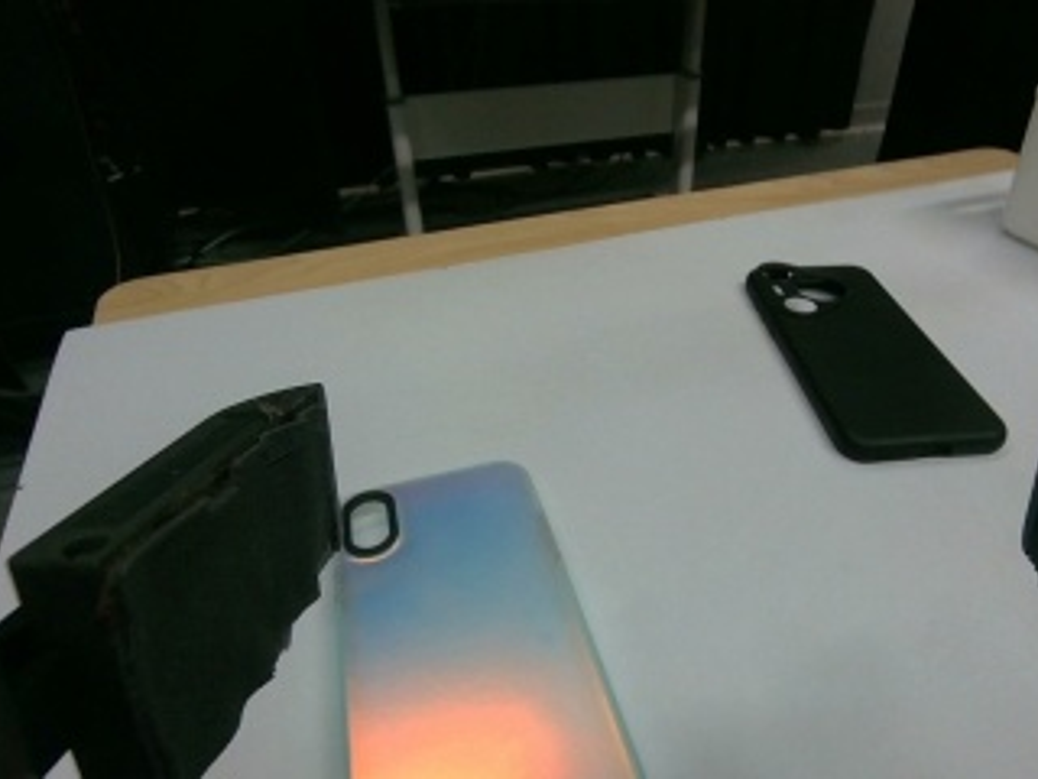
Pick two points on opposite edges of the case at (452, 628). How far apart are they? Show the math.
True size ≈ 7.5 cm
Edge pixels: (338, 637), (581, 618)
Size in the image = √((581 − 338)² + (637 − 618)²) = 244 px
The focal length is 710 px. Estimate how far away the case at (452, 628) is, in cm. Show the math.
Depth = focal length × true size ÷ size in the image = 710 × 7.5 ÷ 244 = 21.8 cm
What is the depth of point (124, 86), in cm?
159.0
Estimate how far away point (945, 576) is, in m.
0.25
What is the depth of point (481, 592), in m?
0.23
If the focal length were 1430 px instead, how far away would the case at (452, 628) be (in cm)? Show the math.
Depth = focal length × true size ÷ size in the image = 1430 × 7.5 ÷ 244 = 44.0 cm
